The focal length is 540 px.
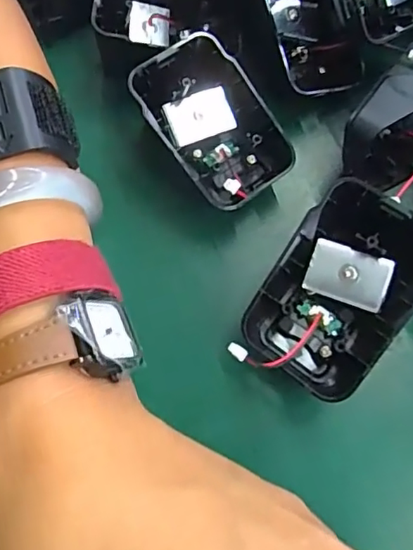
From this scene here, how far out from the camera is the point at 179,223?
0.239m

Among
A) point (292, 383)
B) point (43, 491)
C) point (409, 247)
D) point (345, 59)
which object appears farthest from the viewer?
point (345, 59)

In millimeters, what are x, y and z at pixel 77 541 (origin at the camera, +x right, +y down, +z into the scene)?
(-30, 59, 133)

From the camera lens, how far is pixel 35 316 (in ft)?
0.517

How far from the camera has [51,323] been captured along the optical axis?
0.156 m

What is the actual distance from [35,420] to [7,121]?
96mm

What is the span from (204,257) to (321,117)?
0.280 ft

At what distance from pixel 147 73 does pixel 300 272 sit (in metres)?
0.099

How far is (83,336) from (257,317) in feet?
0.246

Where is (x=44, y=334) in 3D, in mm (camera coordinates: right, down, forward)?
(-46, 16, 154)

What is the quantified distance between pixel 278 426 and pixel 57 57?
0.646 feet

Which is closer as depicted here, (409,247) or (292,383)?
(409,247)

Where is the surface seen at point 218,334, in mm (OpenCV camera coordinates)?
(4, 22, 225)

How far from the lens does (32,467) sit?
142 millimetres

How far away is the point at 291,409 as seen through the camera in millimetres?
221

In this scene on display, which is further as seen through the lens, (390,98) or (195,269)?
(195,269)

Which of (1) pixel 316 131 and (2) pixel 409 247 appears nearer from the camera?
(2) pixel 409 247

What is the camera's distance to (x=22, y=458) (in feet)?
0.469

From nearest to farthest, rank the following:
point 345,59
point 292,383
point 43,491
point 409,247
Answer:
1. point 43,491
2. point 409,247
3. point 292,383
4. point 345,59

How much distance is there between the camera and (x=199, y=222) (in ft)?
0.788

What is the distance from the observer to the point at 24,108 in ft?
0.579

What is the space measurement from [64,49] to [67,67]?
10 mm

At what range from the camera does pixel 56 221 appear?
0.583 ft
